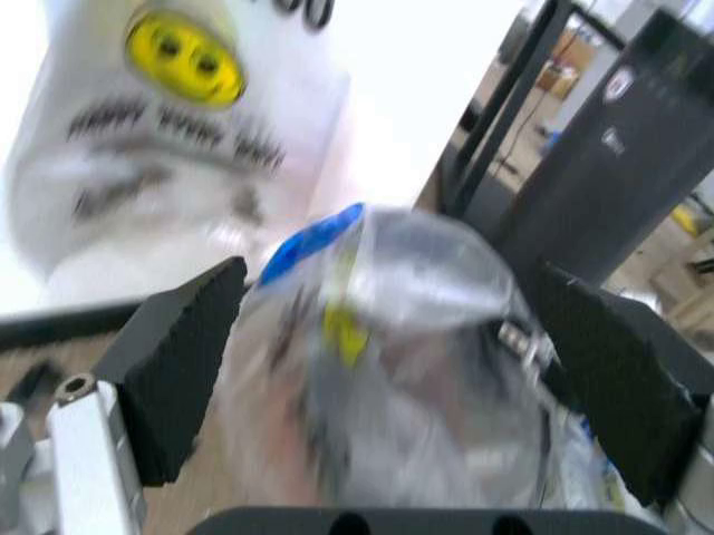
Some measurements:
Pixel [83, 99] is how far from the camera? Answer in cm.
31.1 cm
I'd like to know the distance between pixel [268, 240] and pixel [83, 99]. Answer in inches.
9.0 in
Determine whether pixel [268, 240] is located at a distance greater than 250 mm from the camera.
Yep
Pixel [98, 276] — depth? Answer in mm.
481 mm
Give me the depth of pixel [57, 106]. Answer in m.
0.288 m
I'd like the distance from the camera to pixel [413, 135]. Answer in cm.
65.6 cm
